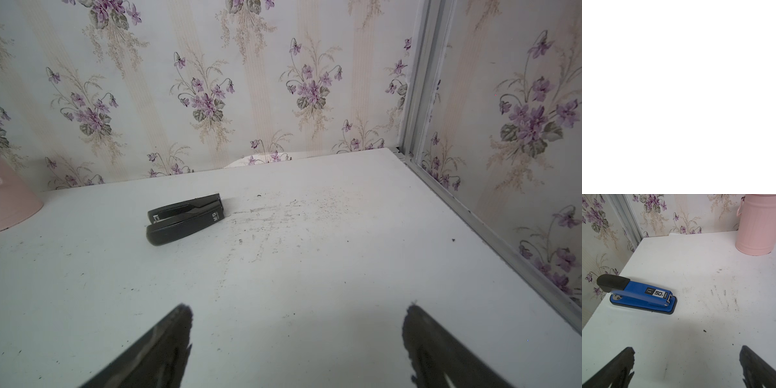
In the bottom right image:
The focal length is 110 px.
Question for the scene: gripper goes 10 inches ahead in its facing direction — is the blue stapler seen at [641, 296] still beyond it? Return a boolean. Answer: false
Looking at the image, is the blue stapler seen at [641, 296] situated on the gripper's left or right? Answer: Left!
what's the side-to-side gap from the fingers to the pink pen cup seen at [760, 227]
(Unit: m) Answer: Estimate: 0.153 meters right.
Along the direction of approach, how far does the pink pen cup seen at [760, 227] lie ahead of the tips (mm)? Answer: About 194 millimeters.
